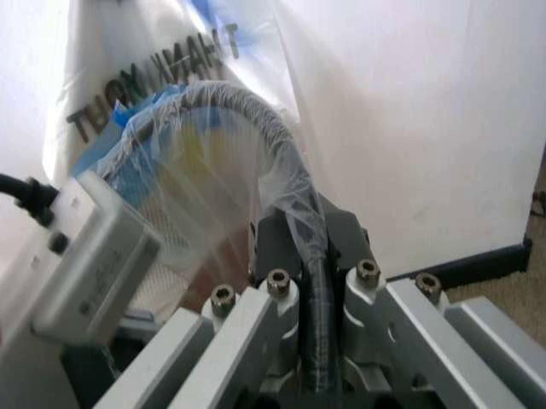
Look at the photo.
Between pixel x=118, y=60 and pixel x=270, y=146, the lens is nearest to pixel x=270, y=146.
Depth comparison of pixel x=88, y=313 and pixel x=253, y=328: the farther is pixel x=88, y=313.
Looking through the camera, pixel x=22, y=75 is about 36.7 cm away.
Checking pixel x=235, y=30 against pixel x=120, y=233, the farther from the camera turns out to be pixel x=235, y=30.
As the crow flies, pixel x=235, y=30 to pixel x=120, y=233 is 24.5 cm.
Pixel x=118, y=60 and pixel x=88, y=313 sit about 31.3 cm from each other.
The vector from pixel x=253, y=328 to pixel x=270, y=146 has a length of 6.6 cm.
